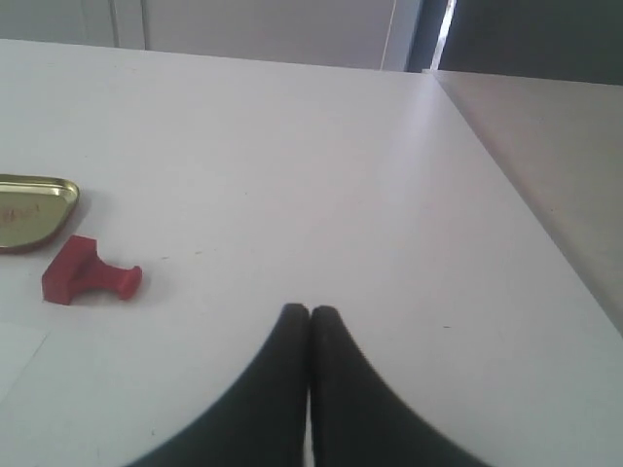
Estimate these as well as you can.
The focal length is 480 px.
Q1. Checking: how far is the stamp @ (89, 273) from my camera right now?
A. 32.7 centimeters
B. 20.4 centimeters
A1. A

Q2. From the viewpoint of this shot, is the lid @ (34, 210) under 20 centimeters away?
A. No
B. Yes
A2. A

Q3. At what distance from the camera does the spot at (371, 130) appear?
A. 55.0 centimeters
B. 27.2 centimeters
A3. A

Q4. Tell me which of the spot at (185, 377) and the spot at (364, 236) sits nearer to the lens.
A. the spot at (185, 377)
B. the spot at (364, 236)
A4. A

